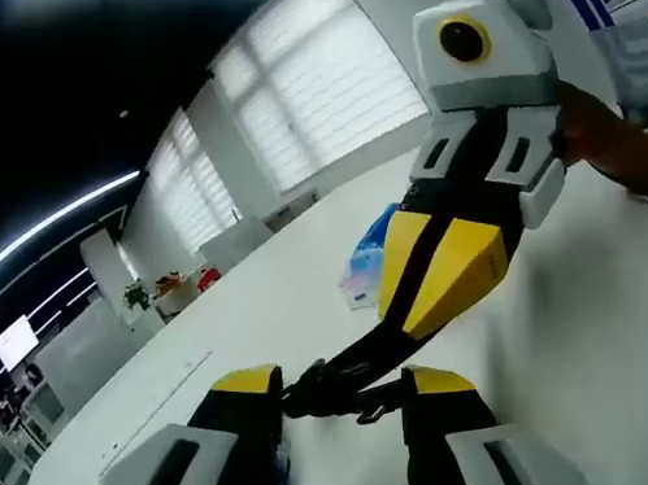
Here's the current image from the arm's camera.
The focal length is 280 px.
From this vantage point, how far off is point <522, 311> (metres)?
0.135m

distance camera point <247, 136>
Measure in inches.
106.6in

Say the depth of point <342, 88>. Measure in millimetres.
2068mm

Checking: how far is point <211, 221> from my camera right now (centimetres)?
359.0cm

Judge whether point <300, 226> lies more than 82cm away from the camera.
yes

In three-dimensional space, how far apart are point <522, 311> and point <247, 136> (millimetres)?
2981mm

